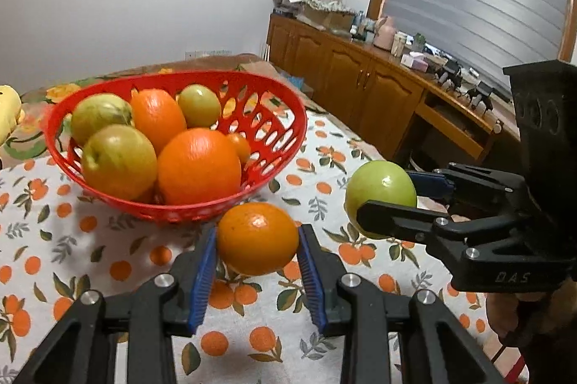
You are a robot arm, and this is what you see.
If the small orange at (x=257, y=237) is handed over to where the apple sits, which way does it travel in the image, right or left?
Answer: Right.
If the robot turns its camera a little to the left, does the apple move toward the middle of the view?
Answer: No.
